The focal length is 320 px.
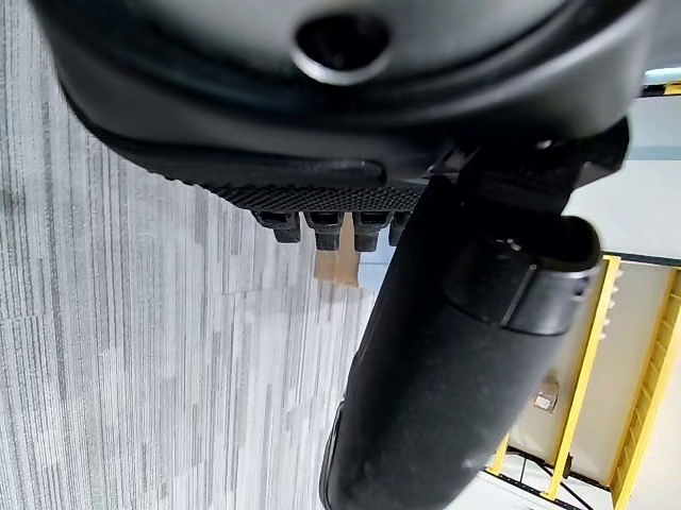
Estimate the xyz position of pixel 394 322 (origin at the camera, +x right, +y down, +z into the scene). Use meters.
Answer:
(0.007, 0.010, 0.061)

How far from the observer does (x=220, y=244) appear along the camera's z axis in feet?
2.445

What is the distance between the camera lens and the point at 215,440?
850mm

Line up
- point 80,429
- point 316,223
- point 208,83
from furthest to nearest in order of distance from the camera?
point 80,429, point 316,223, point 208,83

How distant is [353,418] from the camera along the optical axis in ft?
0.232

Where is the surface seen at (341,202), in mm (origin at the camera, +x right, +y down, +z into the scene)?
(-5, -20, 99)

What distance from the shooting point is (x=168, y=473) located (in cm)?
75.0

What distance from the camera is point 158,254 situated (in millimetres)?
631

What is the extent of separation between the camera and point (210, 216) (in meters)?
0.708

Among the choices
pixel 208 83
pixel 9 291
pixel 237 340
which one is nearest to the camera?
pixel 208 83

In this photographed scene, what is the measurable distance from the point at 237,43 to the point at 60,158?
0.629 meters

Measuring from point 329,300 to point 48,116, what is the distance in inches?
33.73

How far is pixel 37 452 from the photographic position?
523mm

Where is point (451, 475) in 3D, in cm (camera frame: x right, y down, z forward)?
(2.0, 4.3, 6.7)

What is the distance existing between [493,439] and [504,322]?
0.027 meters

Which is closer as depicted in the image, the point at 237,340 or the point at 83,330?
the point at 83,330

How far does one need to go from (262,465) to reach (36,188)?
94.0 cm

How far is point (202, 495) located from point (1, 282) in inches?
27.72

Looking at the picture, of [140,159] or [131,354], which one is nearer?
[140,159]

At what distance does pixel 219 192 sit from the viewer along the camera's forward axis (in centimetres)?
9.1

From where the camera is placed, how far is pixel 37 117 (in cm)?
45.4

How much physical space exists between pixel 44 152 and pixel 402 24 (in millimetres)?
643

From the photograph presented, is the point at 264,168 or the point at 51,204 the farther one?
the point at 51,204
